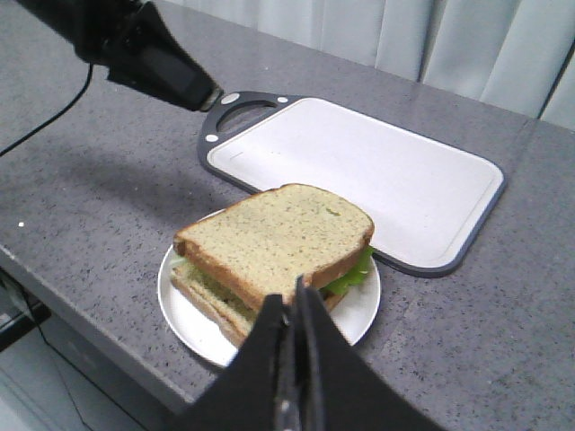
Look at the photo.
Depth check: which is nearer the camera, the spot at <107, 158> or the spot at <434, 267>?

the spot at <434, 267>

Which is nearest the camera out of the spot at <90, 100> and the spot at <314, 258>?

the spot at <314, 258>

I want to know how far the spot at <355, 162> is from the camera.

53.9 cm

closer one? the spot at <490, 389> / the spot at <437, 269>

the spot at <490, 389>

